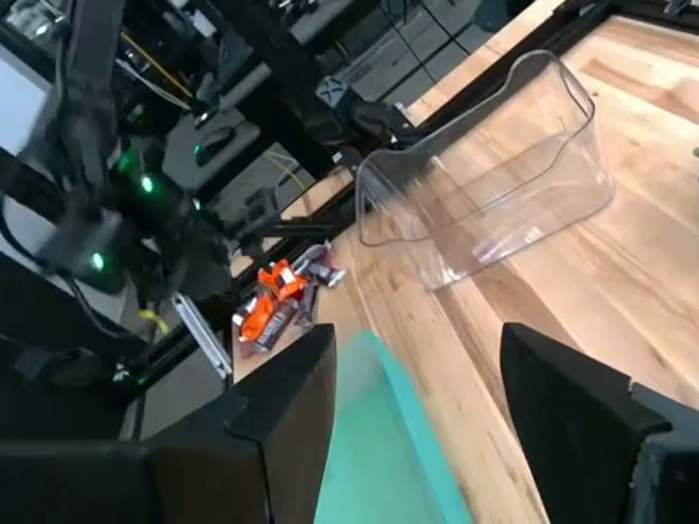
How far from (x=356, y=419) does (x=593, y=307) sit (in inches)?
10.35

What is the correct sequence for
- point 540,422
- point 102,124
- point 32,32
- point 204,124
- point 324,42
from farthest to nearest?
point 32,32
point 204,124
point 324,42
point 102,124
point 540,422

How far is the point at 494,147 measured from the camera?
24.30 inches

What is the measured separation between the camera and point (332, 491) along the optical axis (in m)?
0.468

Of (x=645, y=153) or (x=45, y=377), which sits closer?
(x=645, y=153)

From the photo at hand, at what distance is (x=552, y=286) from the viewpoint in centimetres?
44.0

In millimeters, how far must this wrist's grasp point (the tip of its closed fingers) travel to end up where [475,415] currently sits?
343

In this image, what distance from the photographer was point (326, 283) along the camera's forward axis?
0.675 m

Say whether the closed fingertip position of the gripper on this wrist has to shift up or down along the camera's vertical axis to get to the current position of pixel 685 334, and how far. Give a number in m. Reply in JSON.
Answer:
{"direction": "down", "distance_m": 0.036}

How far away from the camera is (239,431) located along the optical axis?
6.1cm

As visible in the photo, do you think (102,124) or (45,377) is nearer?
(102,124)

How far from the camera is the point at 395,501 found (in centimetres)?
41.8

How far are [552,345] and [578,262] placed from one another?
1.280ft

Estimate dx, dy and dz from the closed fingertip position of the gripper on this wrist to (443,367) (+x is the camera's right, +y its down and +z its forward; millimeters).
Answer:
(77, 87, 360)

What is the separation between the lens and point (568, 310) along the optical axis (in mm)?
416

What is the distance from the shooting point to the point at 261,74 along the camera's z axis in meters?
1.034

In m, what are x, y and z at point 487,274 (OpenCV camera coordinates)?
(0.149, 0.013, 0.501)

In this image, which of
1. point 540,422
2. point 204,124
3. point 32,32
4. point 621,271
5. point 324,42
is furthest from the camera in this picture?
point 32,32

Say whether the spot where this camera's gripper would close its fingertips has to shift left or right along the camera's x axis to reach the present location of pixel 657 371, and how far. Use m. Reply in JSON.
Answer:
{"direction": "right", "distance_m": 0.215}

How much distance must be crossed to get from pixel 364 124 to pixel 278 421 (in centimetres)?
61.2

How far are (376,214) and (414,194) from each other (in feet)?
0.213

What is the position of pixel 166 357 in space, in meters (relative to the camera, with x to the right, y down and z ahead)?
(-0.313, 0.164, 0.834)

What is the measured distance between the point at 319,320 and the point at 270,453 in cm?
58.5

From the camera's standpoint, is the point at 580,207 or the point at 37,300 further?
the point at 37,300

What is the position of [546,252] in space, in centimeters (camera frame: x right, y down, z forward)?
(20.1, -1.0, 46.7)

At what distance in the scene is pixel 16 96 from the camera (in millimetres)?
3089

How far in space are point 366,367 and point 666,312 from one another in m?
0.282
